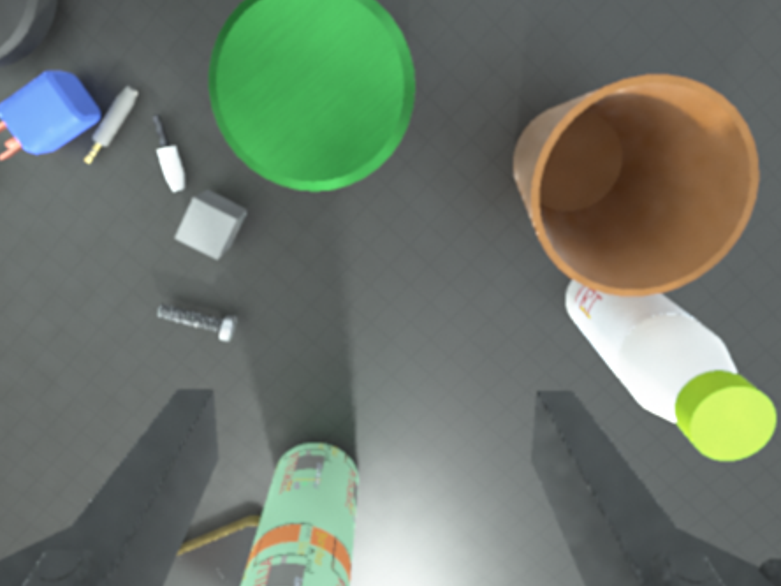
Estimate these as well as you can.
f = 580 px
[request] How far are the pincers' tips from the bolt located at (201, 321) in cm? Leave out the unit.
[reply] 23.6
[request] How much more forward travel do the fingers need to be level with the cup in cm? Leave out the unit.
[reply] 18.3
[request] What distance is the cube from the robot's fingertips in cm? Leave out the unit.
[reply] 20.8
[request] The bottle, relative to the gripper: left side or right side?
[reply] right
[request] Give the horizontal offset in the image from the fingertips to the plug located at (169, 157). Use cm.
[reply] left by 11.1
